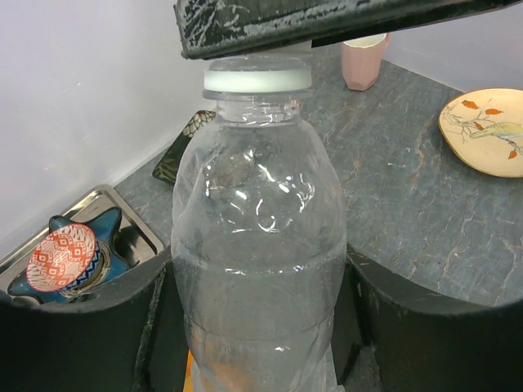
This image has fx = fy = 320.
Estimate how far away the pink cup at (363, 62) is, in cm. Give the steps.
Physical span ≈ 7.5 cm
Edges: (341, 62), (380, 62)
Apparent span = 380 − 341 = 39 px
Depth = focal length × physical span ÷ apparent span = 320 × 7.5 ÷ 39 = 61.5 cm
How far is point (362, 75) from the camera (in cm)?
63.8
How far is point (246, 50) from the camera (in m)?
0.08
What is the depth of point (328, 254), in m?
0.10
